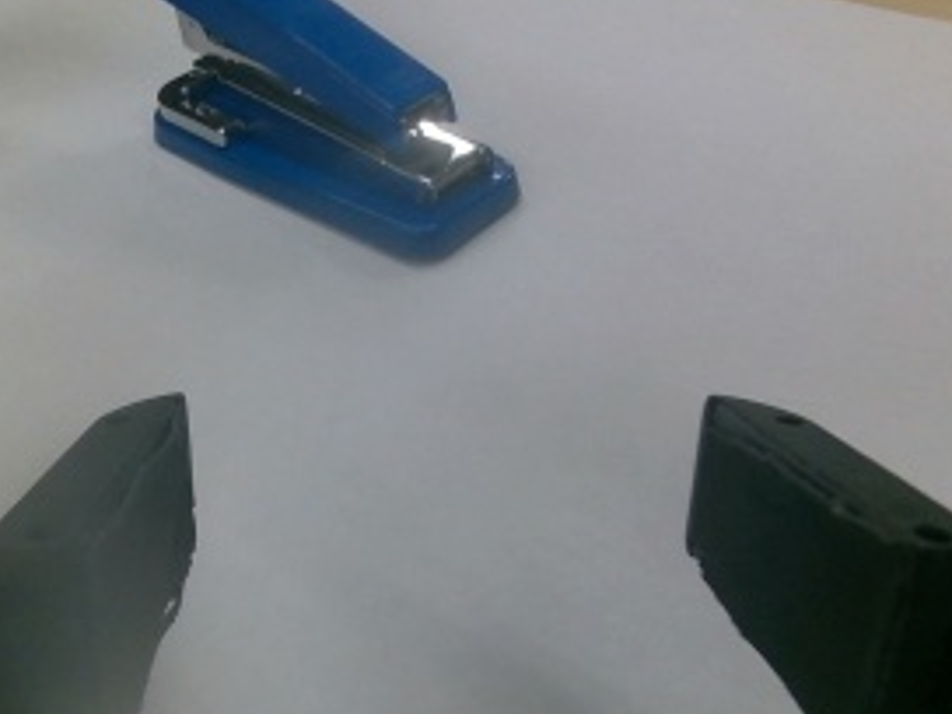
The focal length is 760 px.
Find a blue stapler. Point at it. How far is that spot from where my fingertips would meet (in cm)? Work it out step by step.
Where the fingertips would meet: at (433, 439), depth ≈ 11.2 cm
Blue stapler: at (306, 110), depth ≈ 23.4 cm
Forward = object depth - fingertip depth = 23.4 - 11.2 = 12.2 cm
Right of the fingertips ≈ -3.0 cm
Down from the fingertips ≈ -9.4 cm
Straight-line distance = √(forward² + right² + down²) = √(12.2² + (-3.0)² + (-9.4)²) = 15.7 cm
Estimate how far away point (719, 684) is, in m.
0.131
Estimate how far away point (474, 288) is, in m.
0.206
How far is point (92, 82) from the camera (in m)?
0.313
